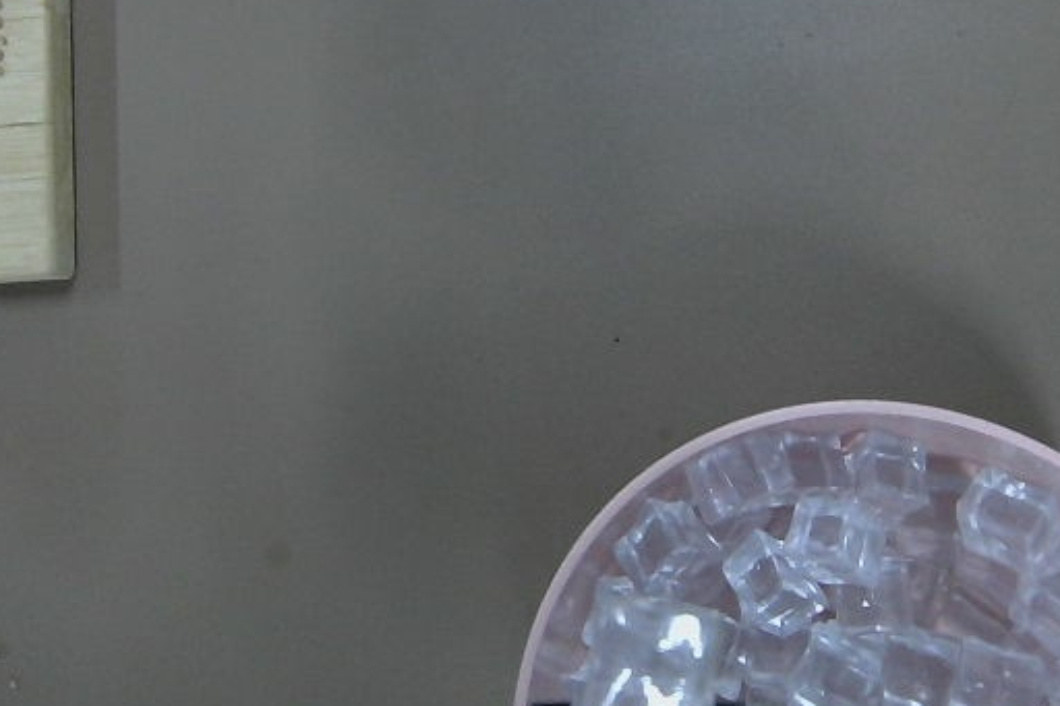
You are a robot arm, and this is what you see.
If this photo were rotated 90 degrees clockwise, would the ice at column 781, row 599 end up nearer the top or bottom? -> bottom
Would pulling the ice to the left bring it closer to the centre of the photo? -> yes
